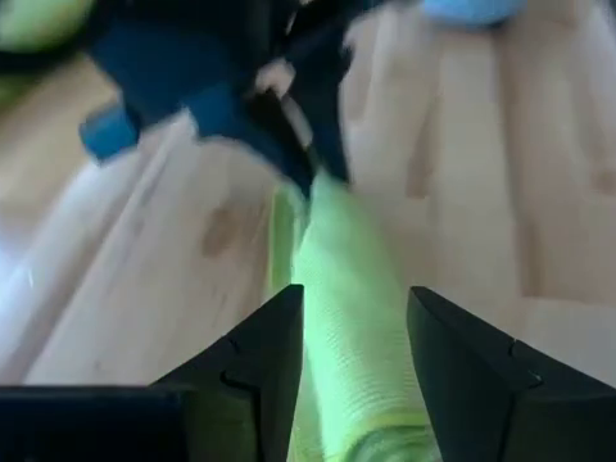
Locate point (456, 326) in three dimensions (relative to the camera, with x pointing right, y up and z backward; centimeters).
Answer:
(2.9, -1.9, -8.0)

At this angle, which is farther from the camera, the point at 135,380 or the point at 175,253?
the point at 175,253

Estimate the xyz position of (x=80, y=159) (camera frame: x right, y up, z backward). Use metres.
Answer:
(-0.156, 0.049, -0.291)

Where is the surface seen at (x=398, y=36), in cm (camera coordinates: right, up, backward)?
(7.5, 16.1, -34.2)

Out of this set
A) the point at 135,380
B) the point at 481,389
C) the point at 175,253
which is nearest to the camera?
the point at 481,389

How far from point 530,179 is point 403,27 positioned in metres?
0.19

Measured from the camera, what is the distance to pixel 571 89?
27.9 centimetres

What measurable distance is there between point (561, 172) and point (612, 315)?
3.58 inches

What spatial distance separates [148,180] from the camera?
0.27 metres

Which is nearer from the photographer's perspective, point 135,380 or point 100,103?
point 135,380

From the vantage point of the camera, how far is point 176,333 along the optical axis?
0.665 feet

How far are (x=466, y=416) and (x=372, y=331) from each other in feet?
0.28

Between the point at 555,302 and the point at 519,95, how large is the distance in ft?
0.53

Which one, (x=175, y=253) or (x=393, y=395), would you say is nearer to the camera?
(x=393, y=395)

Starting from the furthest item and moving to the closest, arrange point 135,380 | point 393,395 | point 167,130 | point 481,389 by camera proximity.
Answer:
point 167,130
point 135,380
point 393,395
point 481,389

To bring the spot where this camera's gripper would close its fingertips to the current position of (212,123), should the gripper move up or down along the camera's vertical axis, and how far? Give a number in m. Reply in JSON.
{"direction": "up", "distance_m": 0.070}

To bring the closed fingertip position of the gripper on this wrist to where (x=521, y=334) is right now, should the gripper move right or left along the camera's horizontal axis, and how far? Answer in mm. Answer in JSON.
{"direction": "right", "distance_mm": 81}

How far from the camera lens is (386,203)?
0.24m

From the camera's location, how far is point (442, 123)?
271 mm

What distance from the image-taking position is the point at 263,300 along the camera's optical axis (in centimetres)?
20.7

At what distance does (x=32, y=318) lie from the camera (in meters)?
0.22

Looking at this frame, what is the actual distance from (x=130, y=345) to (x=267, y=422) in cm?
16.0

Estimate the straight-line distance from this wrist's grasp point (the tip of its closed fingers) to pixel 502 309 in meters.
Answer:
0.11

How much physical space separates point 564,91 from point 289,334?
291 mm

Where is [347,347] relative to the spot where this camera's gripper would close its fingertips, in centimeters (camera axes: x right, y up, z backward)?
(0.0, -2.3, -4.6)

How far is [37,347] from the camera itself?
207 millimetres

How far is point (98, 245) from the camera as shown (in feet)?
0.79
